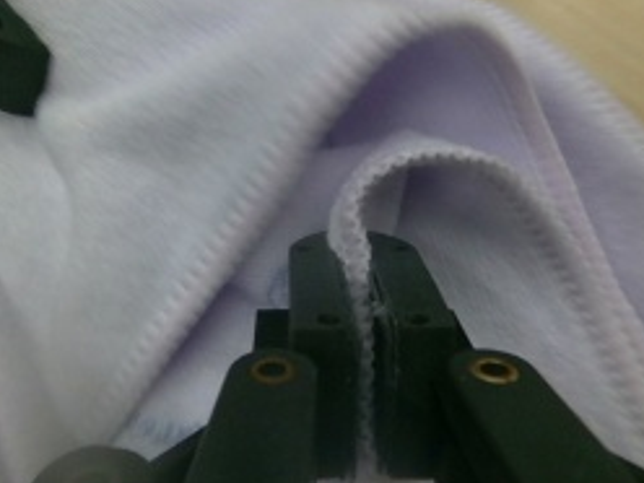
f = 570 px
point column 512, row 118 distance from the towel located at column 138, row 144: 0.08 m
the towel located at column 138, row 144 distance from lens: 0.12 m
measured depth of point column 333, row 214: 0.11 m
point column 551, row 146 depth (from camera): 0.12 m
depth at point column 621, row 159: 0.13 m
